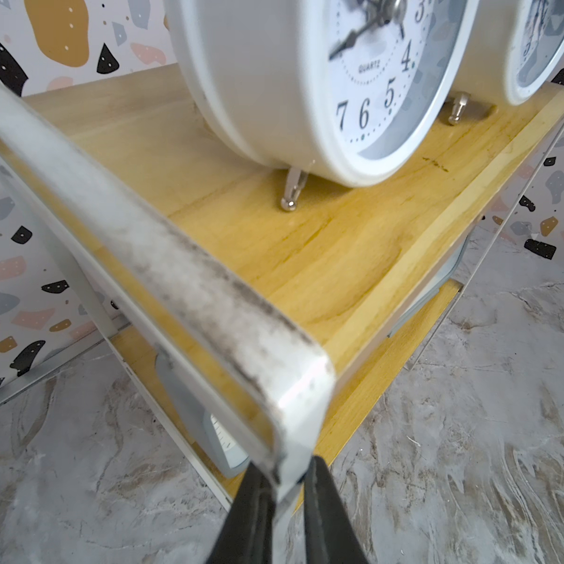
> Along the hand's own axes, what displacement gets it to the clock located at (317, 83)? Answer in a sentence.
It's 0.6 cm to the right, 9.5 cm up and 1.7 cm forward in the gripper's frame.
